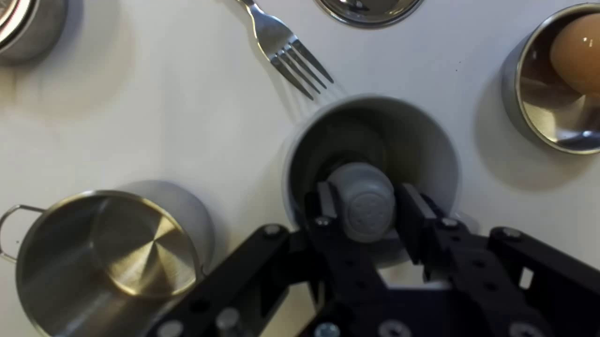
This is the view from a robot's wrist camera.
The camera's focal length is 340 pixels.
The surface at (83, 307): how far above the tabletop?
1.5 inches
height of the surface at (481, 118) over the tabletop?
0.0 inches
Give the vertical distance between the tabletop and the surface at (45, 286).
2.1 inches
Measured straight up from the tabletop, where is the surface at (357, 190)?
3.4 inches
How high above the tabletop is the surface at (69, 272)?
1.3 inches
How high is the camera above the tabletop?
9.7 inches
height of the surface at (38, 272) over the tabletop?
2.2 inches
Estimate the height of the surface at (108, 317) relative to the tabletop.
1.3 inches
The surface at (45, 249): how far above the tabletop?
2.1 inches
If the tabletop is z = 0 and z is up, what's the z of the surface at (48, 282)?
2.0 inches
